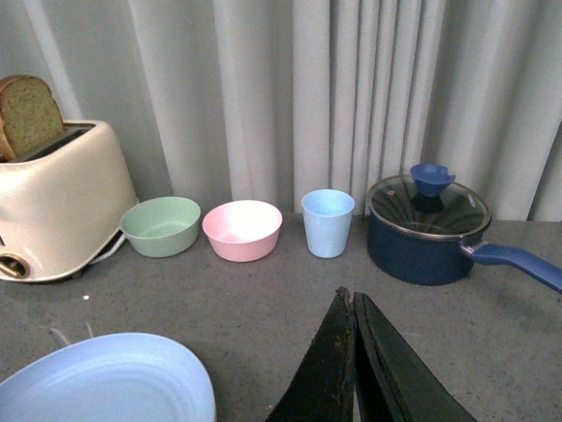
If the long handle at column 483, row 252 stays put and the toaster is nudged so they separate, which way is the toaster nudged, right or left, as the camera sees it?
Left.
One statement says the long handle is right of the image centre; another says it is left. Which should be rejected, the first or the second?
The second.
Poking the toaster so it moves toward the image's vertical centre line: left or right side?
Left.
